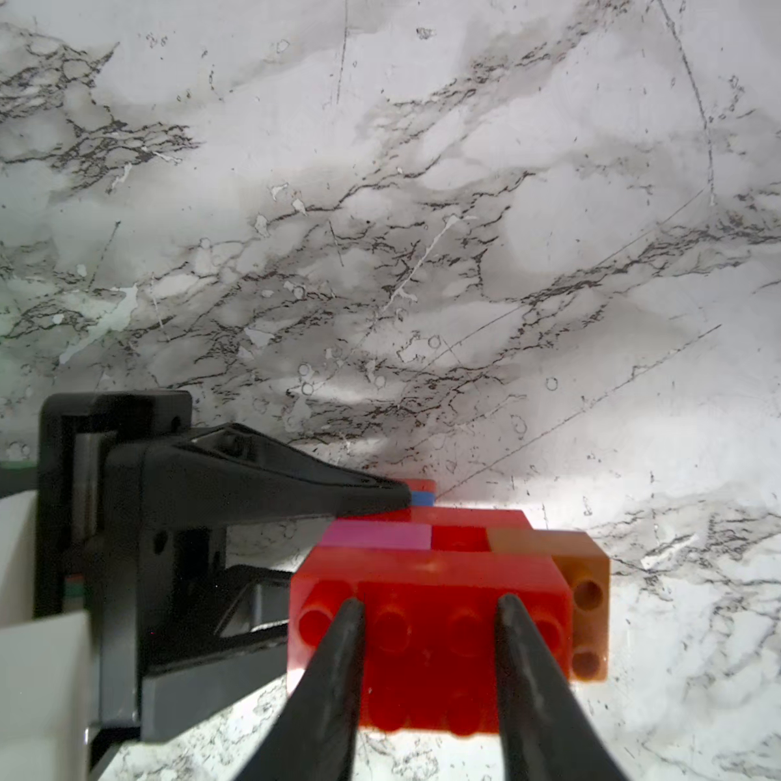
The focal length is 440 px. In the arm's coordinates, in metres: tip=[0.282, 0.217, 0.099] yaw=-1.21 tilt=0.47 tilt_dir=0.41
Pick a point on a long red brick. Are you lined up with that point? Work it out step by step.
Long red brick: at (432, 675)
Going straight down, the gripper lands at: (434, 628)
Error right in the picture: about -0.001 m
Error up in the picture: about -0.008 m
Picture right, in the arm's axes = (cos(yaw), sin(yaw)) = (cos(-1.21), sin(-1.21)) = (0.353, -0.936)
Picture up, in the arm's axes = (-sin(yaw), cos(yaw)) = (0.936, 0.353)
Move = error right * picture right + error up * picture up = -0.001 * (0.353, -0.936) + (-0.008) * (0.936, 0.353) = (-0.008, -0.002) m
New position = tip + move = (0.282, 0.217) + (-0.008, -0.002) = (0.274, 0.215) m
Length of the move = sqrt((-0.008)^2 + (-0.002)^2) = 0.008 m
Lined up (within 0.02 m)? 0.008 < 0.02, so yes
